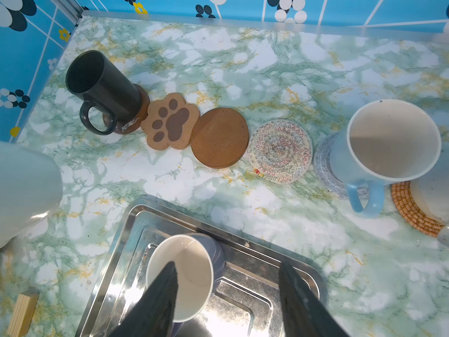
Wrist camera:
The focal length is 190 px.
TCP vertical move in camera frame for the metal tray at column 240, row 311 = down
side shift to align with the paw-print coaster at column 169, row 122 = left 0.108m
camera range to the brown disc at column 220, row 134 = 0.347m
lateral gap from the fingertips to the metal tray at column 240, row 311 = right 0.026m
the metal tray at column 240, row 311 along-axis offset from the fingertips = 0.095m
forward fingertip travel left to the paw-print coaster at column 169, row 122 = 0.314m
